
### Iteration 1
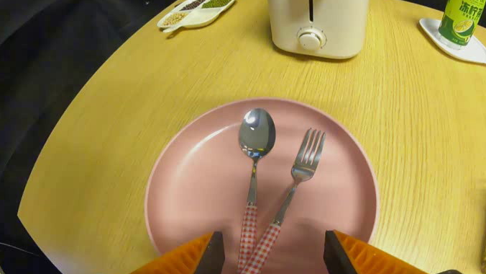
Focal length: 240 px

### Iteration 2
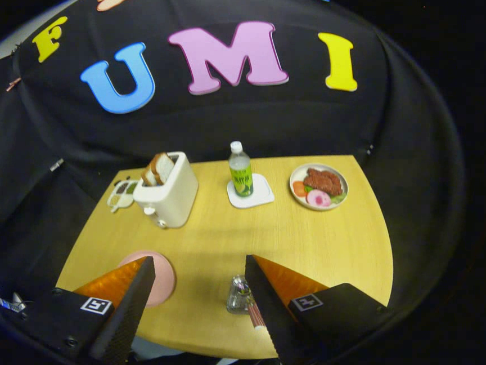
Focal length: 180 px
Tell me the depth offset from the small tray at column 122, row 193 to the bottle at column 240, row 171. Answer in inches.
-7.5
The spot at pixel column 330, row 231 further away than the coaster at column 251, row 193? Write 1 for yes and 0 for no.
0
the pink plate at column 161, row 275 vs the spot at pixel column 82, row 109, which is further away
spot at pixel column 82, row 109
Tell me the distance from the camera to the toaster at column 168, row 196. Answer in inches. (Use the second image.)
17.7
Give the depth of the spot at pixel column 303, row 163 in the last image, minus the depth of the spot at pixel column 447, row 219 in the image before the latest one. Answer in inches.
22.3
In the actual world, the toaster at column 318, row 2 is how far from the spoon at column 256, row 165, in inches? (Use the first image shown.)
8.4
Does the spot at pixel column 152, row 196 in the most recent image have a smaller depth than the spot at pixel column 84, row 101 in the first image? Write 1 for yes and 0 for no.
0
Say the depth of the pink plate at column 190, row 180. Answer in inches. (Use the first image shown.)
8.8
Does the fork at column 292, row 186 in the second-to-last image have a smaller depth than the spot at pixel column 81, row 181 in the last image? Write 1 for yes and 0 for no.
1
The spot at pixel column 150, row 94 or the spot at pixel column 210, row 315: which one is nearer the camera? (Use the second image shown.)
spot at pixel column 210, row 315
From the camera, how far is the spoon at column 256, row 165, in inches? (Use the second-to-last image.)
8.6
